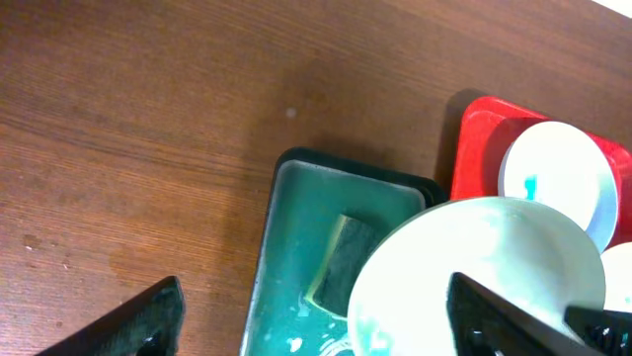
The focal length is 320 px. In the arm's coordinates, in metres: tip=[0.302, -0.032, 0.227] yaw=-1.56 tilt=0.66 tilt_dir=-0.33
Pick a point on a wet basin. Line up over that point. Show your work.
Wet basin: at (295, 198)
Spot straight below the gripper: (255, 248)
Gap right in the picture ~ 0.039 m
Gap up in the picture ~ 0.052 m
Picture right, in the arm's axes = (cos(yaw), sin(yaw)) = (cos(-1.56), sin(-1.56)) = (0.011, -1.000)
Picture up, in the arm's axes = (-sin(yaw), cos(yaw)) = (1.000, 0.011)
Move = gap right * picture right + gap up * picture up = 0.039 * (0.011, -1.000) + 0.052 * (1.000, 0.011) = (0.052, -0.038) m
Goal = tip + move = (0.302, -0.032) + (0.052, -0.038) = (0.354, -0.070) m
Length of the move = sqrt(0.052**2 + (-0.038)**2) = 0.064 m
Lined up already (within 0.02 m)? 0.064 >= 0.02, so no
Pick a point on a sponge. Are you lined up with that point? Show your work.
Sponge: at (340, 262)
Spot straight below the gripper: (255, 248)
Gap right in the picture ~ 0.086 m
Gap up in the picture ~ -0.014 m
Picture right, in the arm's axes = (cos(yaw), sin(yaw)) = (cos(-1.56), sin(-1.56)) = (0.011, -1.000)
Picture up, in the arm's axes = (-sin(yaw), cos(yaw)) = (1.000, 0.011)
Move = gap right * picture right + gap up * picture up = 0.086 * (0.011, -1.000) + (-0.014) * (1.000, 0.011) = (-0.013, -0.086) m
Goal = tip + move = (0.302, -0.032) + (-0.013, -0.086) = (0.289, -0.118) m
Length of the move = sqrt((-0.013)**2 + (-0.086)**2) = 0.087 m
Lined up (within 0.02 m)? 0.087 >= 0.02, so no
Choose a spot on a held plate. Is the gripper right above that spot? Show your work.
Held plate: at (474, 267)
Spot straight below the gripper: (255, 248)
Gap right in the picture ~ 0.153 m
Gap up in the picture ~ -0.009 m
Picture right, in the arm's axes = (cos(yaw), sin(yaw)) = (cos(-1.56), sin(-1.56)) = (0.011, -1.000)
Picture up, in the arm's axes = (-sin(yaw), cos(yaw)) = (1.000, 0.011)
Move = gap right * picture right + gap up * picture up = 0.153 * (0.011, -1.000) + (-0.009) * (1.000, 0.011) = (-0.007, -0.153) m
Goal = tip + move = (0.302, -0.032) + (-0.007, -0.153) = (0.295, -0.185) m
Length of the move = sqrt((-0.007)**2 + (-0.153)**2) = 0.153 m
Lined up (within 0.02 m)? 0.153 >= 0.02, so no
